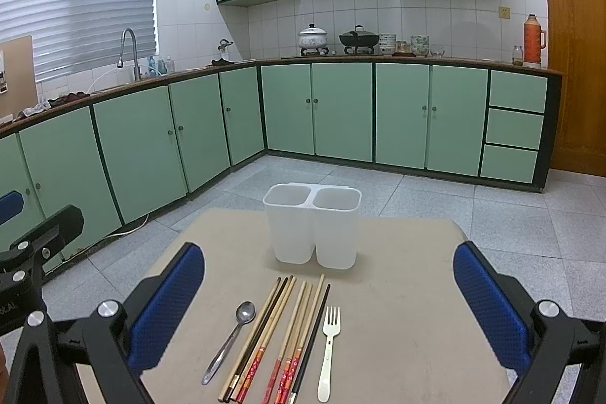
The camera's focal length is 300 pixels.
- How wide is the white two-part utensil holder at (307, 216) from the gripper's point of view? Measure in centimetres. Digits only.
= 14.2
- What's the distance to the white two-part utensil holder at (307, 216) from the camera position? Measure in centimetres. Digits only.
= 45.7
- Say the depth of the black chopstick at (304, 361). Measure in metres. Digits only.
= 0.318
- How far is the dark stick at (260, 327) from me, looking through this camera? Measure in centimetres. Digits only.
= 37.0
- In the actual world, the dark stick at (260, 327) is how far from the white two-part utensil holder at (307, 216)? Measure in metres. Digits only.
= 0.182
